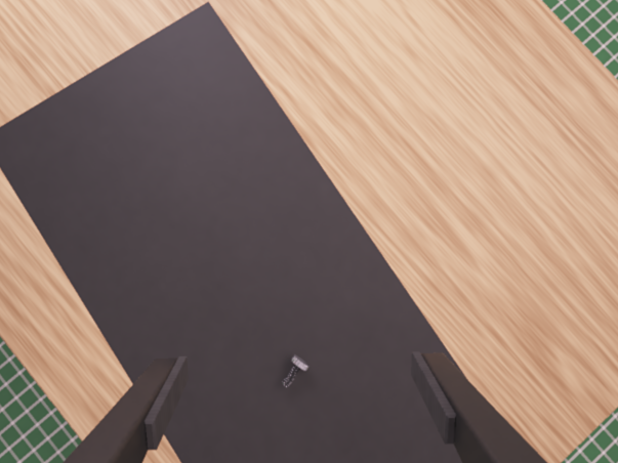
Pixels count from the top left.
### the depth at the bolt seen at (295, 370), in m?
Somewhere near 0.324 metres.

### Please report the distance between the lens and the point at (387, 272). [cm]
34.4 centimetres, roughly.

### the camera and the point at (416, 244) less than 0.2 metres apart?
no

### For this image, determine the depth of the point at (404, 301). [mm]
Its depth is about 342 millimetres.

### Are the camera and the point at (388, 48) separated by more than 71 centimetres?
no

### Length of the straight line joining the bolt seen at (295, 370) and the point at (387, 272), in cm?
My estimate is 10.4 centimetres.

